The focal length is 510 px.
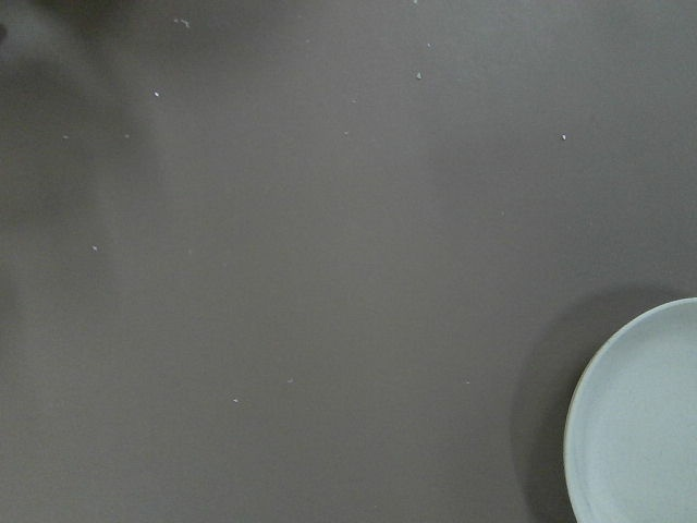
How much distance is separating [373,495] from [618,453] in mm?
164

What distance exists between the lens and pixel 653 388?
341mm

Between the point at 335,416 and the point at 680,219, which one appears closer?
the point at 335,416

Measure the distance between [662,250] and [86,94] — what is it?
1.358 ft

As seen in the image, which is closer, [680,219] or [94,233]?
[94,233]

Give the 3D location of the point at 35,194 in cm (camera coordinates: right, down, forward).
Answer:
(-20.3, -4.5, 32.6)

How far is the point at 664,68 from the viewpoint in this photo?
38.0cm

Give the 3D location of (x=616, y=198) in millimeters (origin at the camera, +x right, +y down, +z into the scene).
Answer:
(192, -47, 364)

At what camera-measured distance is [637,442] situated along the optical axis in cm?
33.6

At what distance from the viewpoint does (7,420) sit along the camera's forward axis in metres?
0.309

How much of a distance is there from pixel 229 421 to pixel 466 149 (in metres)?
0.243

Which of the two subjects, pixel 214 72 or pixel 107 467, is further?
pixel 214 72

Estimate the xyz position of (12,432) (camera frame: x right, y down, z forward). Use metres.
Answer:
(-0.206, 0.103, 0.309)

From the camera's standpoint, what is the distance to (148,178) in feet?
1.097

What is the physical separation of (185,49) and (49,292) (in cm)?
18.4

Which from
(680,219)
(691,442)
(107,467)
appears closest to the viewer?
(107,467)

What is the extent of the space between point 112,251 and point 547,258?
292 millimetres

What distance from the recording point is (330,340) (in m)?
0.333

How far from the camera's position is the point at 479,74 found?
365mm

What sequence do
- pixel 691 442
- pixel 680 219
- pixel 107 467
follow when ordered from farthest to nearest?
pixel 680 219, pixel 691 442, pixel 107 467

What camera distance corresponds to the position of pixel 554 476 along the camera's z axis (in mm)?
336

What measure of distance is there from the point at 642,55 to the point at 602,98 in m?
0.050

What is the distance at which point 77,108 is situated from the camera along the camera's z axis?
1.101 feet
